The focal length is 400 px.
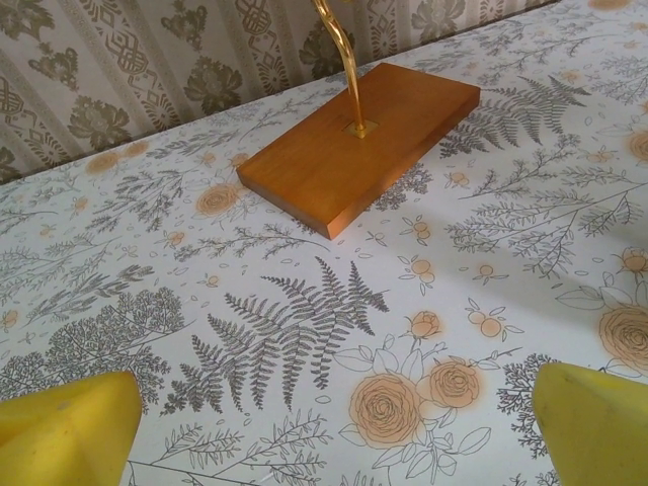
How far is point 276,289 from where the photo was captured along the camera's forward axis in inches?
11.37

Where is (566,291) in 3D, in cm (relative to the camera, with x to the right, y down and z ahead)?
(15.0, 3.0, 24.5)

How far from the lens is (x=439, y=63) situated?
44.5cm

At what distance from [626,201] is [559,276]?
8.6 cm

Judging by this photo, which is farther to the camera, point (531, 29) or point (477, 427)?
point (531, 29)

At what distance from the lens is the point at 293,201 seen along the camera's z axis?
31.9 cm

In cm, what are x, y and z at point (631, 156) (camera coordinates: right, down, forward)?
(23.6, -6.8, 30.3)

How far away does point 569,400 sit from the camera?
8.1 centimetres

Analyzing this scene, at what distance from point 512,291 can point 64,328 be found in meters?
0.330

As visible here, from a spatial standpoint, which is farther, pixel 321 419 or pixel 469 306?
pixel 469 306

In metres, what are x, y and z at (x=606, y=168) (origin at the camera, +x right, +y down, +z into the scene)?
(0.215, -0.058, 0.301)

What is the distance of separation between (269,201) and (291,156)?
0.153 ft

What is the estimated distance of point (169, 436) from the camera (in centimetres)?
23.5

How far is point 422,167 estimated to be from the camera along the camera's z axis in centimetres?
34.1

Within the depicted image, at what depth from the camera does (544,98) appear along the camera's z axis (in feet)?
1.209

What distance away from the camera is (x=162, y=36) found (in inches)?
16.43

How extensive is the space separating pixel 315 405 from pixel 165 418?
95 mm

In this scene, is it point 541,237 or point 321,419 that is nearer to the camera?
point 321,419

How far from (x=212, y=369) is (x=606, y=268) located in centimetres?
26.3

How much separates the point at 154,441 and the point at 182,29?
0.396 meters

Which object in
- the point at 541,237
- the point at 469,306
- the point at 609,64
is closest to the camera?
the point at 469,306

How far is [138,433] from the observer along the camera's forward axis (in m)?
0.240

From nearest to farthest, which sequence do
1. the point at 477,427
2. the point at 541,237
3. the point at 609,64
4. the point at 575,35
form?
the point at 477,427
the point at 541,237
the point at 609,64
the point at 575,35
